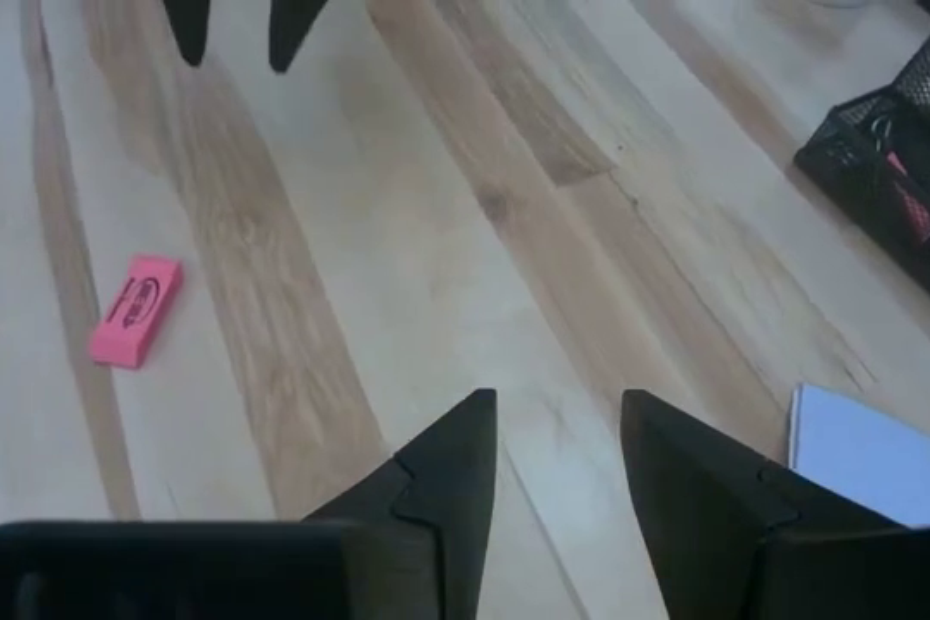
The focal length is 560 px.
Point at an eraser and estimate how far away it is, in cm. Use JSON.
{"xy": [136, 312], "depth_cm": 23.4}
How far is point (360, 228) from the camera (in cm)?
27.5
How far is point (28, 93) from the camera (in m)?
0.297
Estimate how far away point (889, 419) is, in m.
0.251
